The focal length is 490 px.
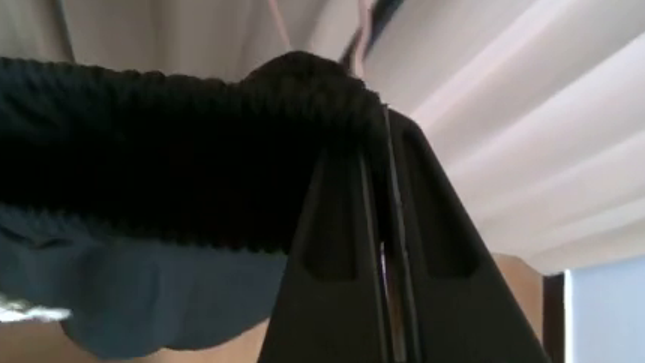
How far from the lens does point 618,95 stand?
0.703 metres

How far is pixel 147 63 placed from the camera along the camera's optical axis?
94.2cm

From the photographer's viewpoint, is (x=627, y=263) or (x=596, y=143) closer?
(x=596, y=143)

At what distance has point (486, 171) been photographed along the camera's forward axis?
1.014 m

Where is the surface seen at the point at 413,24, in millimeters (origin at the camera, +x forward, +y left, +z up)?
(708, -135, 233)

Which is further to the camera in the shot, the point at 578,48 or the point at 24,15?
the point at 24,15

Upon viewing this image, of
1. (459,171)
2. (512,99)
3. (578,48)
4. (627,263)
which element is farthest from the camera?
(627,263)

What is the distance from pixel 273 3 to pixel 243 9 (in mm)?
76

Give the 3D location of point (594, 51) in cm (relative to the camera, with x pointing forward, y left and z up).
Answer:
(62.9, -36.3, 17.3)

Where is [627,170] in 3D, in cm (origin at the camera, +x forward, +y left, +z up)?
(89.4, -57.1, 2.1)

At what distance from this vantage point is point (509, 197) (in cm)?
110.8

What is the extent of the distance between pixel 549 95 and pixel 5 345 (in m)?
1.191

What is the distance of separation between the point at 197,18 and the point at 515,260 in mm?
1216

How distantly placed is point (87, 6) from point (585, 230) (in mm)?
1187

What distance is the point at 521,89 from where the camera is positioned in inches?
29.36

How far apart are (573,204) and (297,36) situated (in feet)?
2.446

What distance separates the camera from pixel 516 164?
960 mm

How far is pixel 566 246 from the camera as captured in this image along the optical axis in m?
1.339

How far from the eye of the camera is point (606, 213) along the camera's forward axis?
1.089 metres

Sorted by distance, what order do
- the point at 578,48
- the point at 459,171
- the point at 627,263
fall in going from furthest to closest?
1. the point at 627,263
2. the point at 459,171
3. the point at 578,48

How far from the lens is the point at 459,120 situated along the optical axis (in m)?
0.864

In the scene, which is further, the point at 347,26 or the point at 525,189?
the point at 525,189

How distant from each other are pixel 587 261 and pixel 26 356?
4.591 feet
